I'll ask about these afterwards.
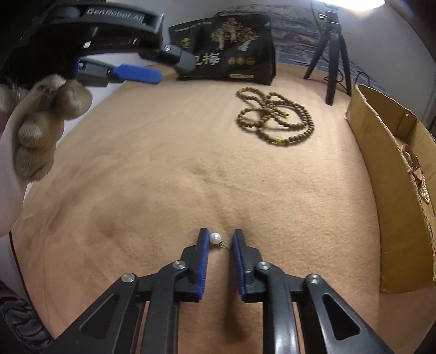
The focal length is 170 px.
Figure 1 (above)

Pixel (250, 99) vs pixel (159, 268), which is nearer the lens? pixel (159, 268)
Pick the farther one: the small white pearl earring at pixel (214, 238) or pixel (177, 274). the small white pearl earring at pixel (214, 238)
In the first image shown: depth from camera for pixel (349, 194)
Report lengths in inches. 4.8 in
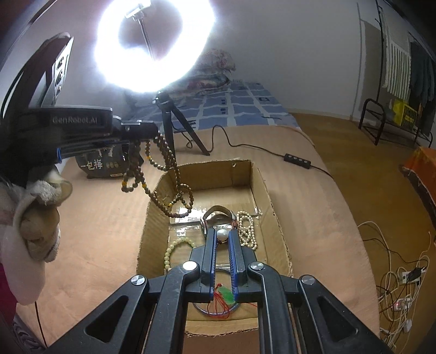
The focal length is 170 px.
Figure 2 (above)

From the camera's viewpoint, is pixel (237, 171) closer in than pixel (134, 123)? nope
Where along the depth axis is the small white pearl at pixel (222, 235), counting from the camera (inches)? 4.7 in
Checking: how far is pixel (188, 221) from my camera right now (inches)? 10.9 in
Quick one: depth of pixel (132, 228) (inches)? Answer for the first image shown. 5.2 in
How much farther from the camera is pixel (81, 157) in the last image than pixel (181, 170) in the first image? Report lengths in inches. 8.6 in
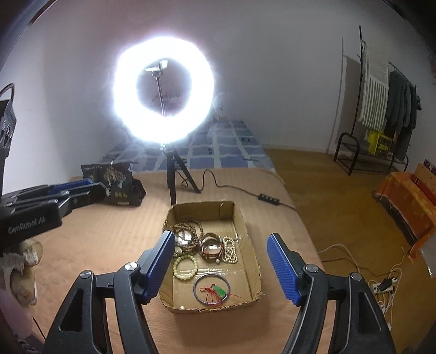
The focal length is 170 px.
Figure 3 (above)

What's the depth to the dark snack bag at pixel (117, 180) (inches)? 17.8 in
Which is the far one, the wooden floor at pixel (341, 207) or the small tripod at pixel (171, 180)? the wooden floor
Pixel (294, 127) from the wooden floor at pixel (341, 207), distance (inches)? 41.1 in
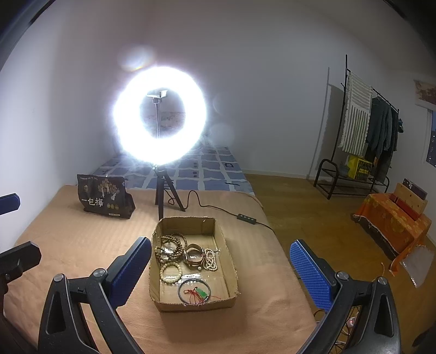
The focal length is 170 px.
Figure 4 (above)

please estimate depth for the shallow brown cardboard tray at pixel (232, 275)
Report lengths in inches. 12.7 in
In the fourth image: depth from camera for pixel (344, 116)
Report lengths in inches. 51.3 in
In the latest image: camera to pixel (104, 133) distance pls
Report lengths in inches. 37.7 in
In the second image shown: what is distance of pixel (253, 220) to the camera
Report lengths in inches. 10.6 in
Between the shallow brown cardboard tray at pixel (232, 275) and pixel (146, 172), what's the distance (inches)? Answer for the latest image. 30.7 in
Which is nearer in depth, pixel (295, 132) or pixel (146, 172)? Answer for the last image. pixel (146, 172)
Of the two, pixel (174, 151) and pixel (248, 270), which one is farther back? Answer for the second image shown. pixel (174, 151)
